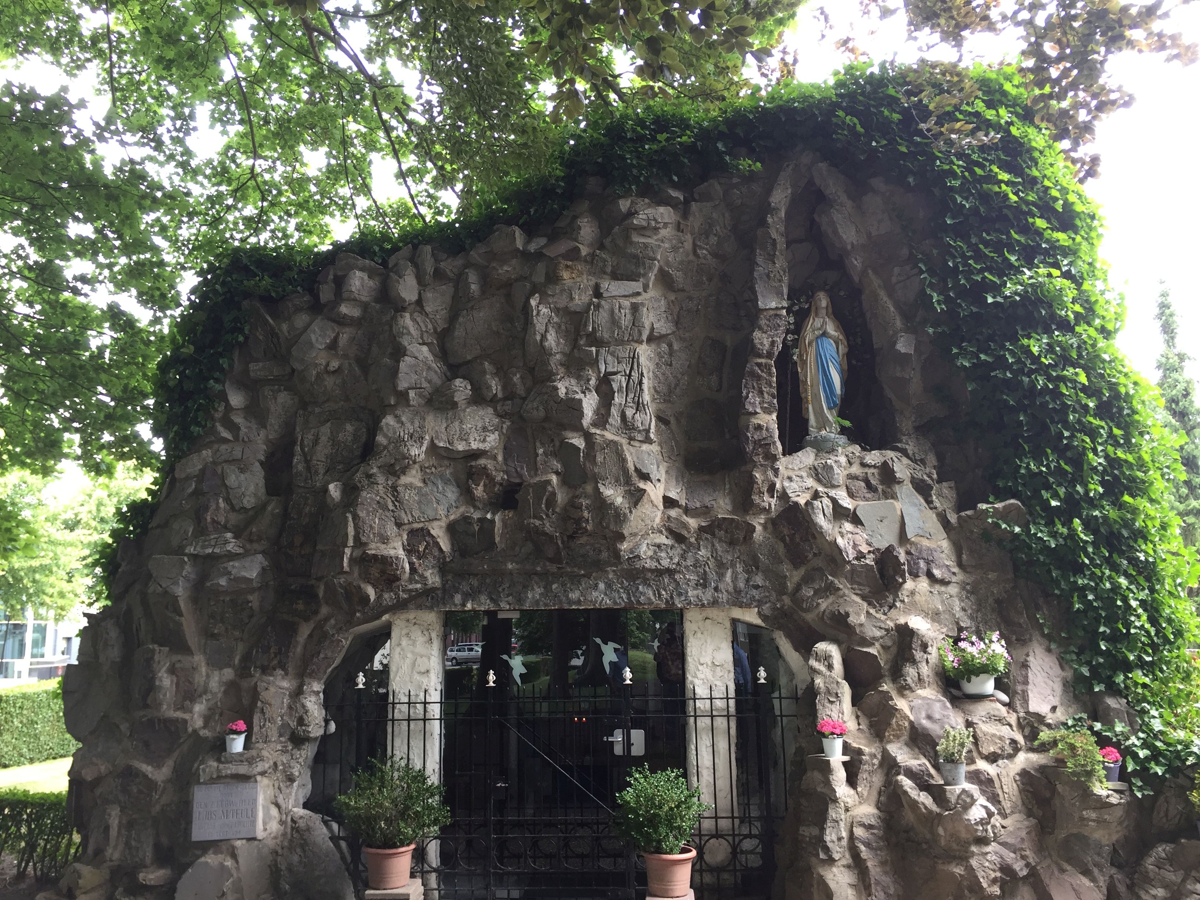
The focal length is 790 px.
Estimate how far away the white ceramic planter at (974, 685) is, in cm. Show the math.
Opposite edges: (959, 685), (994, 685)
Physical size ~ 29.9 cm
Apparent size = 994 - 959 = 35 px
Distance from the camera = focal length * physical size / apparent size = 790 * 29.9 / 35 = 674.9 cm
